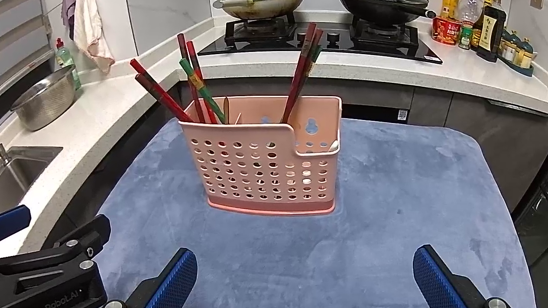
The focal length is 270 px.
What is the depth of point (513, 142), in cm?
71.4
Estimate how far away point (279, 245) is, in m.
0.333
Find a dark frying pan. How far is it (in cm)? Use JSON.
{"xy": [382, 4], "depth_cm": 67.7}
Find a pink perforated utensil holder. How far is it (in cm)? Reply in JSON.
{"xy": [257, 165], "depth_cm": 31.2}
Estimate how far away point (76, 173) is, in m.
0.367
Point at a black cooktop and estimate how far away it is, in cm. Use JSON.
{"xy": [283, 34], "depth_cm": 84.0}
